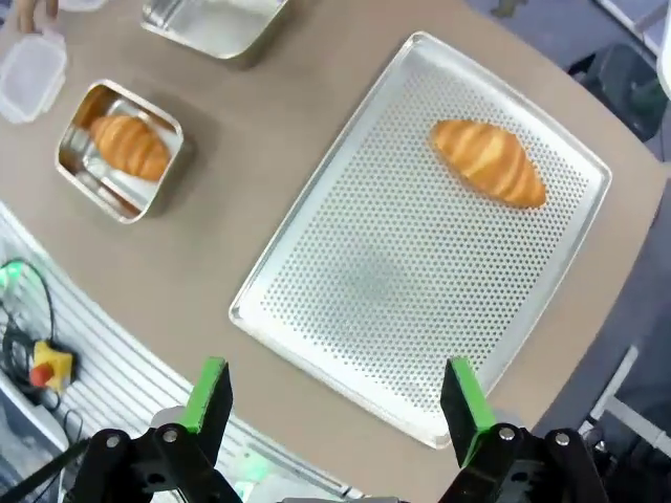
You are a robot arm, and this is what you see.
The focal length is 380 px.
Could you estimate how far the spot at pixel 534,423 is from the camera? 40.9 cm
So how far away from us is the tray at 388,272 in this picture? 41.5 cm
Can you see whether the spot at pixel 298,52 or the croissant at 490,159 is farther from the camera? the spot at pixel 298,52
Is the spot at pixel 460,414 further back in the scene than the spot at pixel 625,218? nope
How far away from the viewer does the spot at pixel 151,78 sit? 42.8 cm
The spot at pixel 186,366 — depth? 44.2 cm
